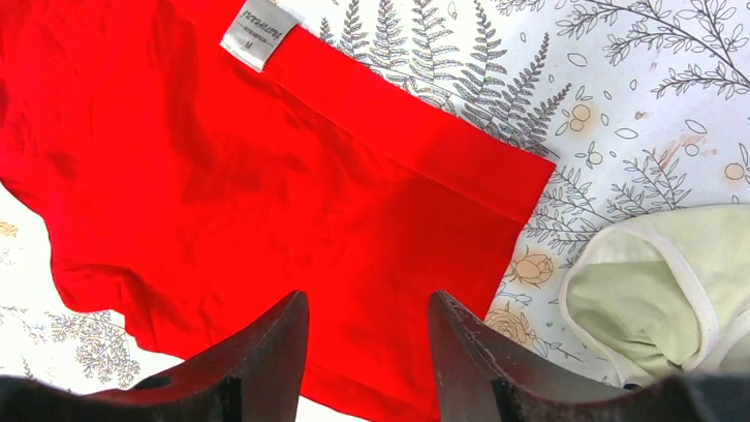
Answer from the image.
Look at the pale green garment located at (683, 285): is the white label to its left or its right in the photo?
left

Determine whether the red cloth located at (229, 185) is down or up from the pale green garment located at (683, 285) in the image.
up

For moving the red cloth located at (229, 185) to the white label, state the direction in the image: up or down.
up

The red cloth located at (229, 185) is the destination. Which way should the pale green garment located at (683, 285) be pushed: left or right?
left

